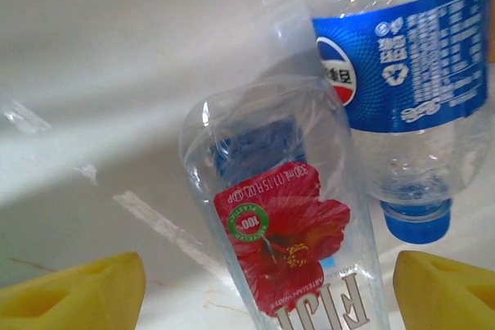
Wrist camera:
Prompt: Estimate the left/right move needed to align the gripper with the blue label. Roughly is fine.
Response: 4 centimetres right.

Prompt: Estimate the left/right move needed to align the gripper with the bottle near (401, 16). Roughly is fine.
Response: 4 centimetres right.

Prompt: how far till the fingertips are even with the blue label
Roughly is fine.
Response: 3 centimetres.

